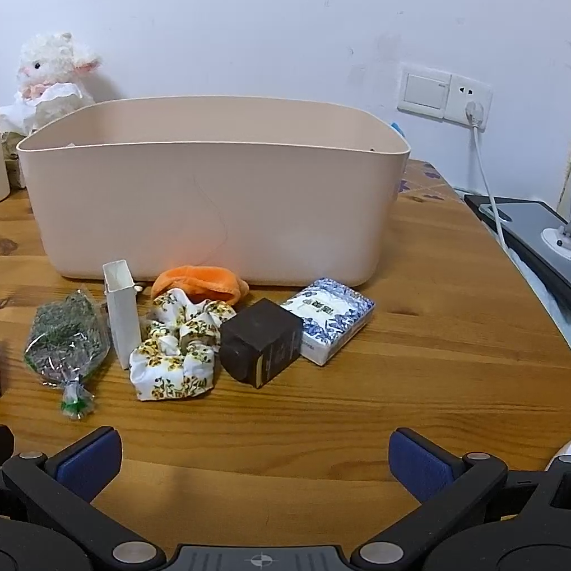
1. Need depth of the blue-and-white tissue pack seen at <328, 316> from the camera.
26.6 centimeters
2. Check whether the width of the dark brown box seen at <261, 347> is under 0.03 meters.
nope
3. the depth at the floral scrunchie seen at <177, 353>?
24.3 centimeters
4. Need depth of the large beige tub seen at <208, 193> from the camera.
26.2 centimeters
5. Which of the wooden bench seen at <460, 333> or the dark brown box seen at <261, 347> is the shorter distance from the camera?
the dark brown box
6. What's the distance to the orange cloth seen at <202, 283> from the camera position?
27.9 centimeters
